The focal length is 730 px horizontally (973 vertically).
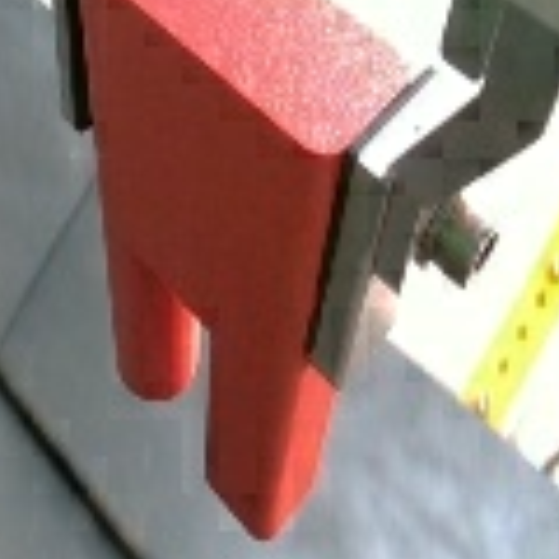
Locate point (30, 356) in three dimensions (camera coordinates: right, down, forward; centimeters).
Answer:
(-14.5, 3.3, 40.9)

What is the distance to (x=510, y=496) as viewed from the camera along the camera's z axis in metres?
0.401

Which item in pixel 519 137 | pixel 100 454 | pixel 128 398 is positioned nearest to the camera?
pixel 519 137

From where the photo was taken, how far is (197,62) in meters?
0.118

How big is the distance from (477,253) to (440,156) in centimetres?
1.3

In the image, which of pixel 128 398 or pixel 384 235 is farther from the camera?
pixel 128 398

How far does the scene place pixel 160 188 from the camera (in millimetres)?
142

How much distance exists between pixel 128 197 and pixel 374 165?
64 millimetres

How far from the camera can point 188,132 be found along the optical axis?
0.417 ft

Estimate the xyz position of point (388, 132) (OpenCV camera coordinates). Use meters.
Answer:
(0.015, -0.016, 0.109)

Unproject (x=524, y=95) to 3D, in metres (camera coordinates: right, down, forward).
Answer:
(0.030, -0.017, 0.099)

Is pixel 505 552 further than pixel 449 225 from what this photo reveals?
Yes

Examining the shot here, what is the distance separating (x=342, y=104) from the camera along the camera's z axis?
0.373ft

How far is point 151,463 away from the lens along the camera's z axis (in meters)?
0.376

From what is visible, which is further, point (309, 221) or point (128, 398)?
point (128, 398)

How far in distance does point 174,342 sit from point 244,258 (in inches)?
2.40

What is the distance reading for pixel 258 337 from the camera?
0.141 meters

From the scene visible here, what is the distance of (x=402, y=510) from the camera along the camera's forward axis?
1.258 feet

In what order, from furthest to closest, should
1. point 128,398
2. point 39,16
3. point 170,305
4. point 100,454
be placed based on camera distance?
1. point 39,16
2. point 128,398
3. point 100,454
4. point 170,305

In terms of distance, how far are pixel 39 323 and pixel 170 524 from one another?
0.134m

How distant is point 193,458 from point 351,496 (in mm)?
84

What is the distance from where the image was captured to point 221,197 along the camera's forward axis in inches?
5.09

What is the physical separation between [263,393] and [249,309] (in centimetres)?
1.7
